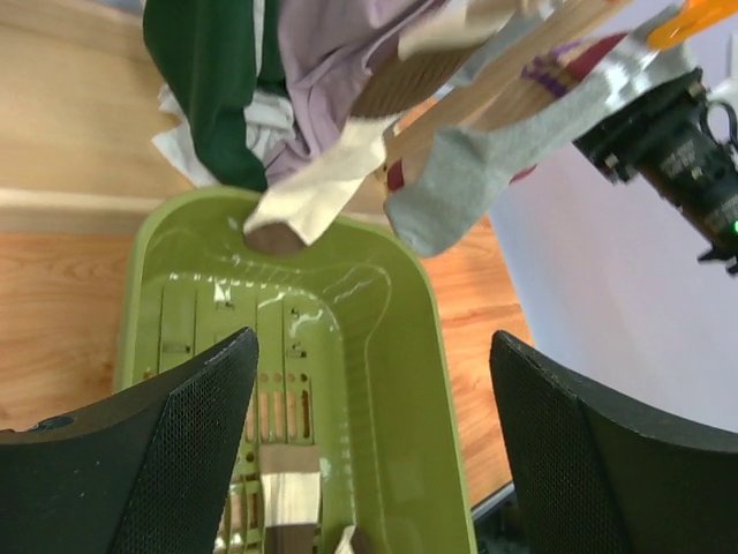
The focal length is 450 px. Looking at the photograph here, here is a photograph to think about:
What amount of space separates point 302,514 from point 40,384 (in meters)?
0.254

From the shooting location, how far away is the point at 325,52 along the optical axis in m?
0.507

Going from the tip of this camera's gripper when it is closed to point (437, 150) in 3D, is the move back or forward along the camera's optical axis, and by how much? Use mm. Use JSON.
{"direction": "forward", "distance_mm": 197}

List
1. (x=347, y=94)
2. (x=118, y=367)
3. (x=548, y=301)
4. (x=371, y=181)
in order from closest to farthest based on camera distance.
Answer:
(x=118, y=367)
(x=347, y=94)
(x=371, y=181)
(x=548, y=301)

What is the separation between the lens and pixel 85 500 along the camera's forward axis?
0.198 ft

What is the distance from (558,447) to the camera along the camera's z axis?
91 millimetres

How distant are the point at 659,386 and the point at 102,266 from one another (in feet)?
2.725

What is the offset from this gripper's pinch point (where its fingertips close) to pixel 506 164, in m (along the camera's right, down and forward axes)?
(0.101, -0.109, 0.195)

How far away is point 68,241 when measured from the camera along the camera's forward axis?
415 millimetres

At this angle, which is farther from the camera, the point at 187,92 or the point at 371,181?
the point at 371,181

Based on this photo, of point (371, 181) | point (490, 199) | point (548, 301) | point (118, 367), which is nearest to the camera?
point (118, 367)

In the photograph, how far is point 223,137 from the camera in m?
0.447

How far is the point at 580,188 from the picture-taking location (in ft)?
2.664

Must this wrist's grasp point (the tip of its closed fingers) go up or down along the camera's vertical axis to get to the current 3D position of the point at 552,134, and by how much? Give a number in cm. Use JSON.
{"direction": "up", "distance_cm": 12.1}

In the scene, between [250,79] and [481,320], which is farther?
[481,320]

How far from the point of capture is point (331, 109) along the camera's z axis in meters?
0.582

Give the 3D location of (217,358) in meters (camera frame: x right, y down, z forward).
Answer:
(-0.040, 0.019, 0.112)

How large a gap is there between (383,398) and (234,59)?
357 millimetres

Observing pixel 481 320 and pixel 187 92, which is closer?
pixel 187 92

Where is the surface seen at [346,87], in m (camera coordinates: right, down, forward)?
(-0.037, -0.235, 0.545)

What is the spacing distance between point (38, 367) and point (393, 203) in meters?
0.333

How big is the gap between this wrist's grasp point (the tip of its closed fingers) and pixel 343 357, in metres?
0.391

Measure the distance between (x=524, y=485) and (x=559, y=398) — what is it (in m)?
0.033

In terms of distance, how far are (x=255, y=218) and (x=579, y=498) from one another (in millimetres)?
310

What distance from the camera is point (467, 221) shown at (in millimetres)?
410

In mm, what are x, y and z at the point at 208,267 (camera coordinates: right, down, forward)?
(-168, -13, 448)

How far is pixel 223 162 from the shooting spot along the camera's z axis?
459mm
